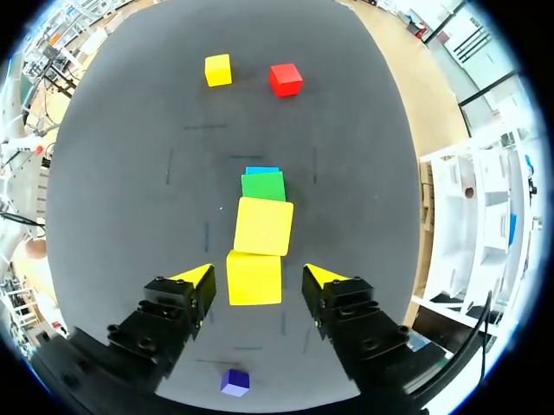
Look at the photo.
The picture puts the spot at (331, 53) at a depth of 21.4 cm.
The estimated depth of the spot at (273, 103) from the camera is 19.9 cm.
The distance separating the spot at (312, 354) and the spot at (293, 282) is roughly 12.5 cm.
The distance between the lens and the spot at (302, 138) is 19.7 cm.
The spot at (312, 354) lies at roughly 17.8 cm from the camera.
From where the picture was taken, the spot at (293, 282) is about 18.5 cm away.
